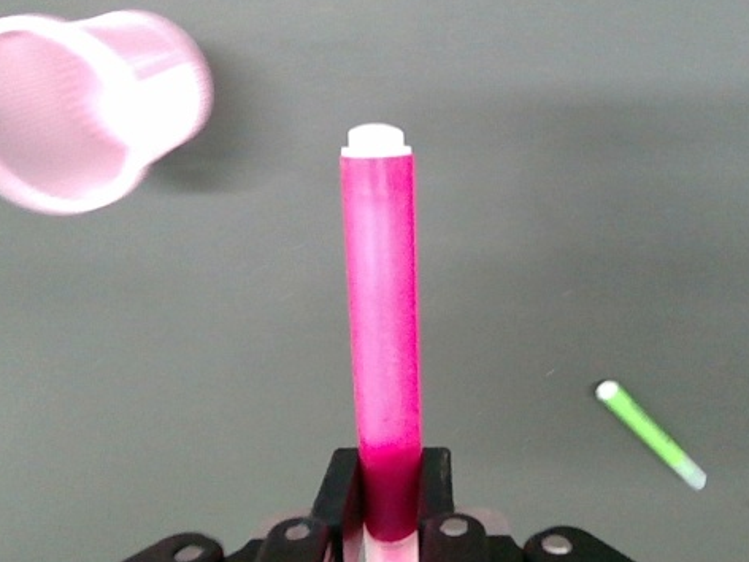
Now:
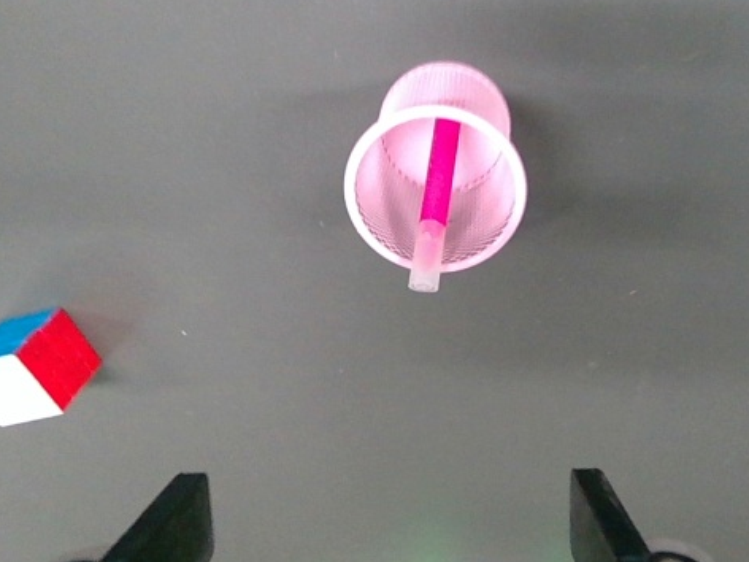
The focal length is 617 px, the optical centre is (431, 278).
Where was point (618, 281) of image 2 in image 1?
hidden
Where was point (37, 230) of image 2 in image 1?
out of view
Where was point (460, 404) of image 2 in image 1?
[229, 392]
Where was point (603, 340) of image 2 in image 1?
hidden
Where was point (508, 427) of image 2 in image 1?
[285, 418]
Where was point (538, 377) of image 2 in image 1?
[302, 357]
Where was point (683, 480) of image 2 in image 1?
[483, 470]
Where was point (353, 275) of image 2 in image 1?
[84, 249]
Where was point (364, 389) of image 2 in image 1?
[124, 380]
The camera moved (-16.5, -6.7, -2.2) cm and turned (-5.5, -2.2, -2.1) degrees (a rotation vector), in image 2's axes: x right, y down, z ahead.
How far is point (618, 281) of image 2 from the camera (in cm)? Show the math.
In image 1: hidden, so can't triangulate
Depth by eye ≈ 43.8 cm
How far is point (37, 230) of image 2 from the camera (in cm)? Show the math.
In image 1: out of view, so can't triangulate
Depth by eye ≈ 44.6 cm
